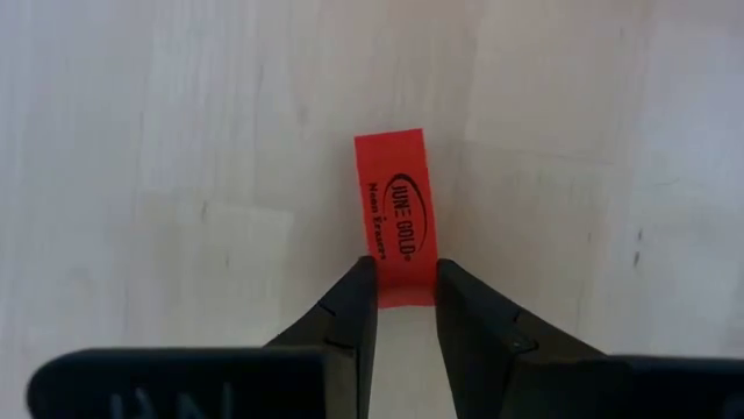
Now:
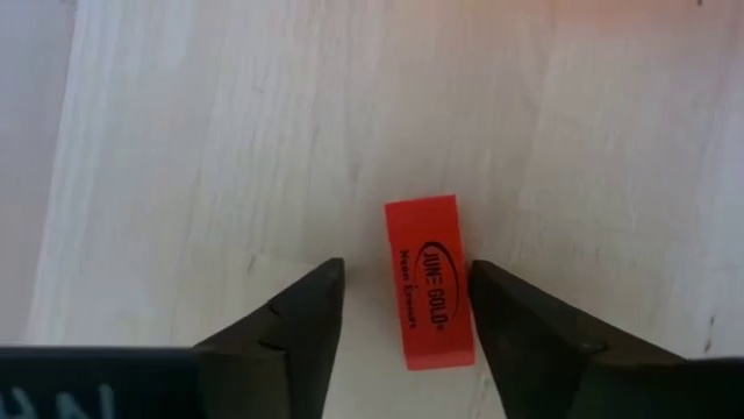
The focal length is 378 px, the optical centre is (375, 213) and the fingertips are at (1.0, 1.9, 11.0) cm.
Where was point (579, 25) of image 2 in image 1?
out of view
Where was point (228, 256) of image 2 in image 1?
[182, 205]
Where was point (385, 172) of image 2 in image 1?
[333, 114]
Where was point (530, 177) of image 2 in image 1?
[472, 111]
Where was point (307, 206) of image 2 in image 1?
[257, 150]
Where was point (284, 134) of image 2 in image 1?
[227, 80]
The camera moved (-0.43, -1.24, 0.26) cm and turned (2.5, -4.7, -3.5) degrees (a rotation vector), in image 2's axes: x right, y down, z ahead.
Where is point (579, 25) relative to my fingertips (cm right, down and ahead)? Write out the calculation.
Same point in image 1: out of view, so can't triangulate
Depth ≈ 9.7 cm
Right of the camera = (x - centre x) × depth / focal length = (579 - 375) × 9.7 / 378 = 5.2 cm
Down from the camera = (y - centre y) × depth / focal length = (25 - 213) × 9.7 / 378 = -4.8 cm
From the fingertips = (right, down, depth) - fingertips = (5.2, -4.8, 9.7) - (1.0, 1.9, 11.0) = (4.2, -6.7, -1.3) cm
Between the fingers? no
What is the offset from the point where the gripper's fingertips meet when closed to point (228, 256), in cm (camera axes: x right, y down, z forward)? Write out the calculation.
Same point in image 1: (182, 205)
Lens distortion: small
Corrected for the turn = (182, 205) rotated by (-2.5, 4.7, 3.5) degrees = (220, 211)
Parallax in y = 211 - 256 = -45 px
Pixels from centre = 211 - 213 = -2 px
Depth = (focal length × move down - pixels from centre × move ahead) / parallax = (378 × (-1.24) - (-2) × 0.26) / (-45) = (-468.72 - (-0.52)) / (-45) = -468.2 / (-45) = 10.4 cm
Right of the camera = (x - centre x) × depth / focal length = (228 - 375) × 10.4 / 378 = -4.0 cm
Down from the camera = (y - centre y) × depth / focal length = (256 - 213) × 10.4 / 378 = 1.2 cm
From the fingertips = (right, down, depth) - fingertips = (-4.0, 1.2, 10.4) - (1.0, 1.9, 11.0) = (-5.0, -0.7, -0.6) cm
Between the fingers? no
